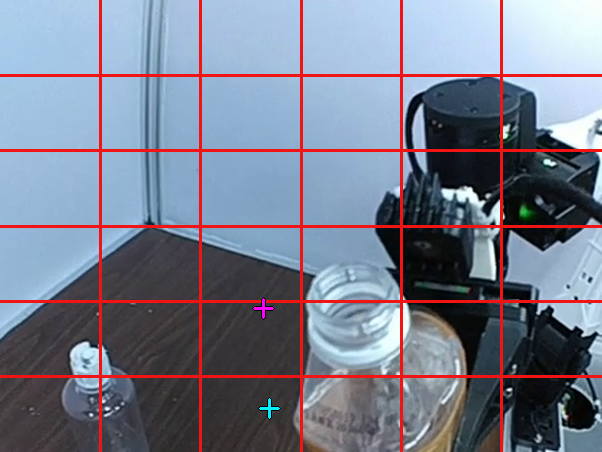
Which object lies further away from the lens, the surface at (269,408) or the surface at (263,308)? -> surface at (263,308)
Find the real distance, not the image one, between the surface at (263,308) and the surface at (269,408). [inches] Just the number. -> 8.1
